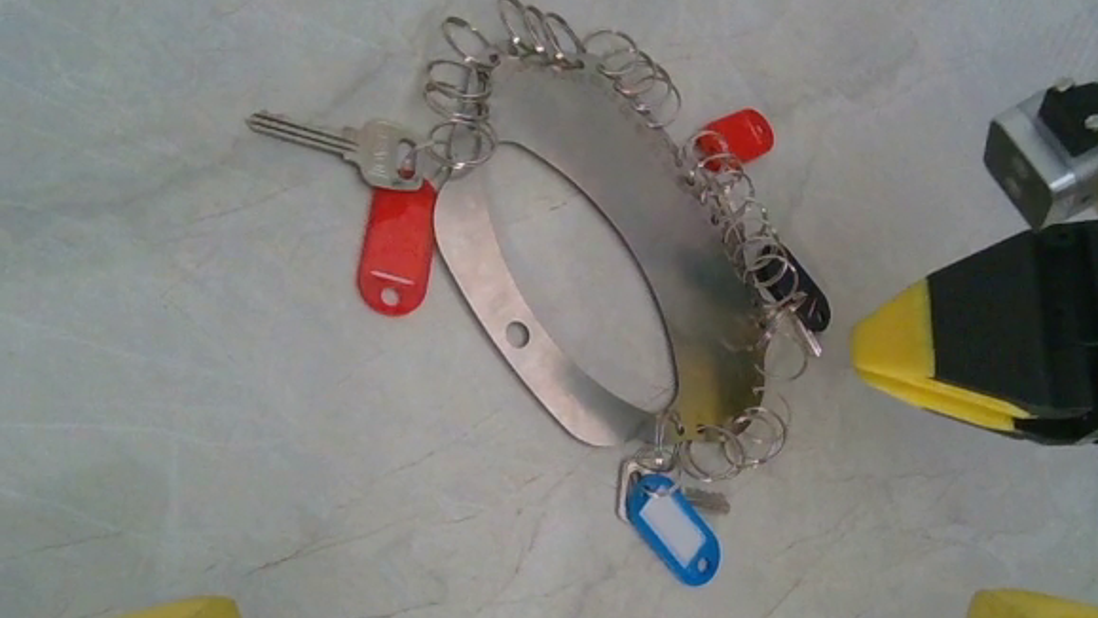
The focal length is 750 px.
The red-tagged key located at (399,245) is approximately 0.8 inches in width.
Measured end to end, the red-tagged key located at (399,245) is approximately 1.6 inches.
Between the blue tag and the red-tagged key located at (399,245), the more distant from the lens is the blue tag.
